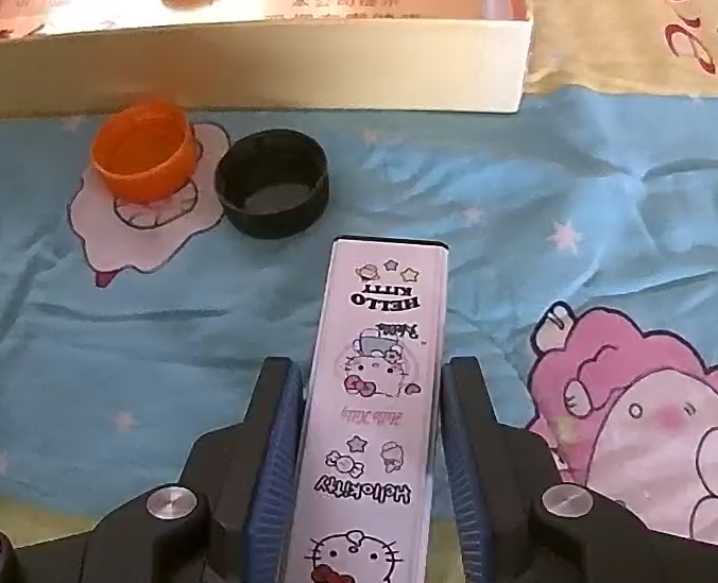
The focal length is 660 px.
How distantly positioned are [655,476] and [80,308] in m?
0.14

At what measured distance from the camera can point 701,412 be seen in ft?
0.45

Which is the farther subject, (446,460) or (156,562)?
(446,460)

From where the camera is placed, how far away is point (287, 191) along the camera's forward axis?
0.576 ft

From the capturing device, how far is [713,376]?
141mm

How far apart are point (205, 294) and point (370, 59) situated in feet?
0.26

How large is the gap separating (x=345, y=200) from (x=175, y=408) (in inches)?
2.77

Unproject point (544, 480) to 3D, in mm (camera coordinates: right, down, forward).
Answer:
(26, 28, 90)

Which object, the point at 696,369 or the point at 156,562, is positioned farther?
the point at 696,369

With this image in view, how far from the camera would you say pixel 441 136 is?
184 millimetres

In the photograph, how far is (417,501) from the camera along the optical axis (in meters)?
0.11

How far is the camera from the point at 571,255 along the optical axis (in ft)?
0.53

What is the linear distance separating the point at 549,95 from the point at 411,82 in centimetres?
4.5

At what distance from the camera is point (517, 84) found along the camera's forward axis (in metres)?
0.18

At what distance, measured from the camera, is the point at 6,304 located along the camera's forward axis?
163mm

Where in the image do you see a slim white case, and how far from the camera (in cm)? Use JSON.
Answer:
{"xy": [373, 426], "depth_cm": 11.8}

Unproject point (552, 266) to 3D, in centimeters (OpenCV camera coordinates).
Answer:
(4.8, -0.6, 15.9)

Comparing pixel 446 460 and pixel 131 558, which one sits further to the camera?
pixel 446 460
